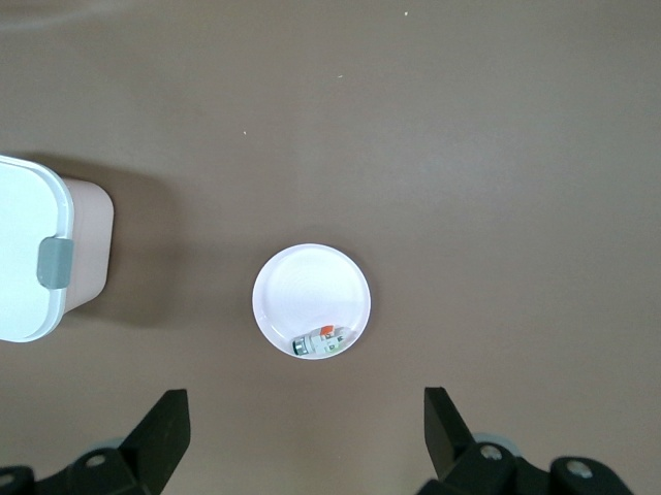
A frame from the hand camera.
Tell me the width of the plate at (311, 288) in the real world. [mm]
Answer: 182 millimetres
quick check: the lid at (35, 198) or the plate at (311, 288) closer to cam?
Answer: the lid
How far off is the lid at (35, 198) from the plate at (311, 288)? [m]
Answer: 0.382 metres
